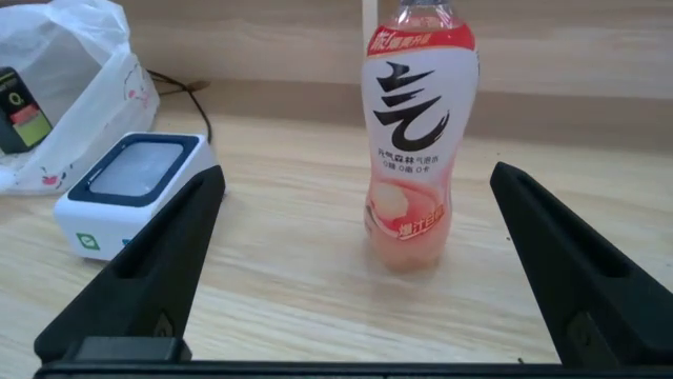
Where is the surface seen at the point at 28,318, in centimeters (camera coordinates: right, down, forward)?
(-23.9, 10.1, 26.8)

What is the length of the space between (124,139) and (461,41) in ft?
1.039

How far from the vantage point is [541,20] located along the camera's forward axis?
418mm

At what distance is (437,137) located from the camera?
0.189 meters

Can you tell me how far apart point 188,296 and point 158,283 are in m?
0.016

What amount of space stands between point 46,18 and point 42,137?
0.163m

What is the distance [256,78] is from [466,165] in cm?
41.4

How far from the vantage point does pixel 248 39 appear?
0.573 meters

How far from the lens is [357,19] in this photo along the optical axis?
494mm

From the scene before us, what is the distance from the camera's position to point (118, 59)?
1.277ft

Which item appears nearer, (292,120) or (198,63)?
(292,120)

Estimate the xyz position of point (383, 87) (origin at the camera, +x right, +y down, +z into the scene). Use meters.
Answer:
(0.025, -0.052, 0.177)

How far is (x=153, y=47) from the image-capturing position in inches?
25.19

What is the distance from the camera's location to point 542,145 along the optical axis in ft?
1.244

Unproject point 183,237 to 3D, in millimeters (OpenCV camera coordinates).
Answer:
(-38, 12, 87)

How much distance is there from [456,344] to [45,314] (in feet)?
1.016

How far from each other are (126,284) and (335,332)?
7.34 inches

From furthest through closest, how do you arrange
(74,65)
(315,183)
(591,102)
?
1. (74,65)
2. (591,102)
3. (315,183)

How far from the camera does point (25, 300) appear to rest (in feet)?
0.923

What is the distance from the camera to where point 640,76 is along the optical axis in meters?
0.422

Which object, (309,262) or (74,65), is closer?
(309,262)

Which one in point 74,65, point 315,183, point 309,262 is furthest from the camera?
point 74,65

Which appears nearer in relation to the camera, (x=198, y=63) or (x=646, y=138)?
(x=646, y=138)
